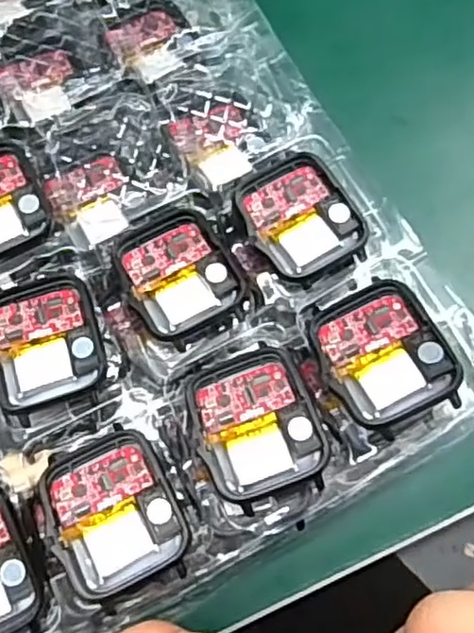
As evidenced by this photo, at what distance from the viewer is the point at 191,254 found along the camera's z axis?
23.1 centimetres

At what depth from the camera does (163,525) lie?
19.8cm

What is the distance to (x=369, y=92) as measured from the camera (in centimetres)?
31.9

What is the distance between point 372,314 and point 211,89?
11.0cm

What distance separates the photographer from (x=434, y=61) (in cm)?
32.3

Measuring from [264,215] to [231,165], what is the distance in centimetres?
3.0

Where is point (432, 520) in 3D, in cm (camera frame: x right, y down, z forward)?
(7.4, 7.7, 26.4)

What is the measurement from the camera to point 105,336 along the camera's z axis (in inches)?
8.87

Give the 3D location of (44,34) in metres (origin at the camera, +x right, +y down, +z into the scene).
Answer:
(-0.080, -0.117, 0.261)

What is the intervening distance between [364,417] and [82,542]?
0.311ft

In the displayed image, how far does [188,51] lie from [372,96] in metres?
0.103

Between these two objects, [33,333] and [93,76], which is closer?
[33,333]

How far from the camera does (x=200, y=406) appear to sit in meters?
0.214

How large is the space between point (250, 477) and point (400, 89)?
21.1cm

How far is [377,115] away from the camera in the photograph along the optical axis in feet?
1.044

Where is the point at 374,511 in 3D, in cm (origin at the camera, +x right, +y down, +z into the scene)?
(5.3, 7.6, 26.7)

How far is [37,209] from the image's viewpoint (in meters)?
0.230

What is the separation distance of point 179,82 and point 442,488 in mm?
190

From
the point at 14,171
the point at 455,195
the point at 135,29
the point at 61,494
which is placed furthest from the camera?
the point at 455,195

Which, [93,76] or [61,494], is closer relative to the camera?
[61,494]

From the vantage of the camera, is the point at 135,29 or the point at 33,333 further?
the point at 135,29

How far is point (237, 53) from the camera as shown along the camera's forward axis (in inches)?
10.24

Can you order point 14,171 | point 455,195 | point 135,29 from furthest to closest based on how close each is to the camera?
point 455,195
point 135,29
point 14,171
